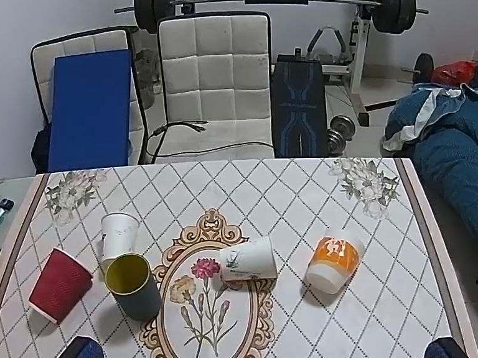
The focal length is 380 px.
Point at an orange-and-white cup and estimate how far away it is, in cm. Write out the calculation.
Pixel: (337, 255)
Edge pixels: (320, 291), (349, 232)
Size in pixels = √((349 − 320)² + (291 − 232)²) = 66 px
Physical size ≈ 10.9 cm
Depth = focal length × physical size ÷ size in pixels = 380 × 10.9 ÷ 66 = 62.8 cm
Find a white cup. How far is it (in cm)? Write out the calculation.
Pixel: (247, 260)
Edge pixels: (221, 262), (274, 257)
Size in pixels = √((274 − 221)² + (262 − 257)²) = 53 px
Physical size ≈ 8.7 cm
Depth = focal length × physical size ÷ size in pixels = 380 × 8.7 ÷ 53 = 62.4 cm
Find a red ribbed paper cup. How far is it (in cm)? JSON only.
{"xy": [64, 283], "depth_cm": 57.8}
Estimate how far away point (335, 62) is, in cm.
235.4
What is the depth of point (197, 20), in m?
1.192
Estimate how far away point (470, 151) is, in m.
1.489
